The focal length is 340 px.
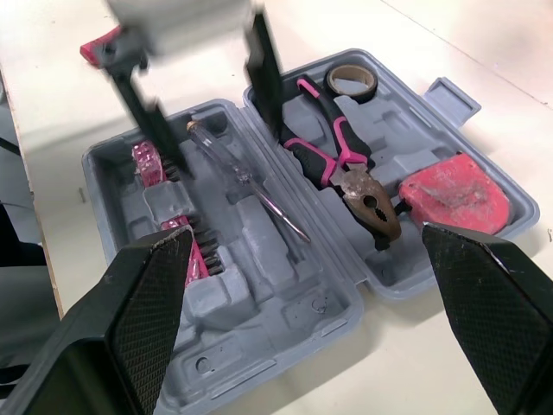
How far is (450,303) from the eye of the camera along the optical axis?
8.8 cm

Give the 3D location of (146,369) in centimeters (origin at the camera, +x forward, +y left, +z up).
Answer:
(6.7, 2.6, -3.2)

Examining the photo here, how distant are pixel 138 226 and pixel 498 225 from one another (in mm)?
223

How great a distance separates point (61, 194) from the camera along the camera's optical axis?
0.252 m

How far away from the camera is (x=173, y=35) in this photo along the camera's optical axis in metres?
0.122

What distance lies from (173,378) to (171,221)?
0.089 m

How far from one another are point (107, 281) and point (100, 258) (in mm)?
175

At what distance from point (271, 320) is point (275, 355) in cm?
2.1

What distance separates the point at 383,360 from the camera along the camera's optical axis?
0.180 metres

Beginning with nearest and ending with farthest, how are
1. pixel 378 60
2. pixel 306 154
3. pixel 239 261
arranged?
pixel 239 261 < pixel 306 154 < pixel 378 60

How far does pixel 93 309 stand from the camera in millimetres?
60

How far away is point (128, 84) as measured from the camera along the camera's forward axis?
17.2 cm

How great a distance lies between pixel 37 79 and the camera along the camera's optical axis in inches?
12.95

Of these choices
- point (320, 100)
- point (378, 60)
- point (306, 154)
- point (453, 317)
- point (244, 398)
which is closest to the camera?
point (453, 317)

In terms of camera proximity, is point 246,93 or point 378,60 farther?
point 378,60

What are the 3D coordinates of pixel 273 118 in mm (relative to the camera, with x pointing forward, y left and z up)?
(207, 2, 56)

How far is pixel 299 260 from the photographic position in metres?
0.199

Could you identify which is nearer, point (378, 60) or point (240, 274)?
point (240, 274)

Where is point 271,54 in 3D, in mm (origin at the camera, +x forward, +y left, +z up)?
(190, 2, 88)

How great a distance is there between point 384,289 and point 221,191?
0.122 meters

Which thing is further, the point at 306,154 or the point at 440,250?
the point at 306,154

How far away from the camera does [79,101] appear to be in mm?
307

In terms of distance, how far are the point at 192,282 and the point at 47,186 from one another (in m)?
0.157
